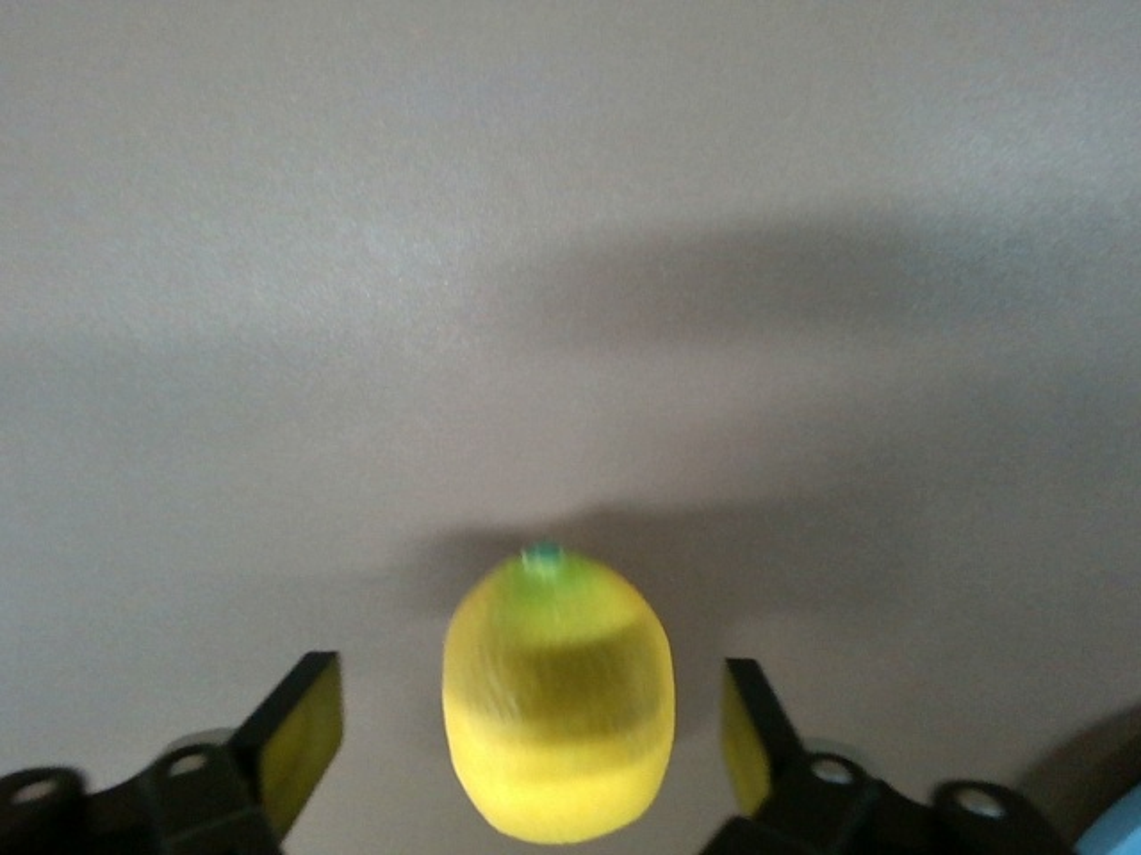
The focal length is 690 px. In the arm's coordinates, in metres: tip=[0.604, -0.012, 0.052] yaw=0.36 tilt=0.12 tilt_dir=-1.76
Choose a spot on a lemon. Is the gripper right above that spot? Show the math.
Lemon: pixel (557, 651)
Spot straight below the gripper: (532, 696)
Offset right in the image ≈ 0.007 m
Offset up in the image ≈ 0.018 m
Image right, in the arm's axes = (cos(yaw), sin(yaw)) = (cos(0.36), sin(0.36)) = (0.936, 0.352)
Image up, in the arm's axes = (-sin(yaw), cos(yaw)) = (-0.352, 0.936)
Move = offset right × image right + offset up × image up = 0.007 × (0.936, 0.352) + 0.018 × (-0.352, 0.936) = (0.000, 0.019) m
New position = tip + move = (0.604, -0.012) + (0.000, 0.019) = (0.604, 0.007) m
Length of the move = √(0.000² + 0.019²) = 0.019 m
Lined up (within 0.02 m)? 0.019 < 0.02, so yes
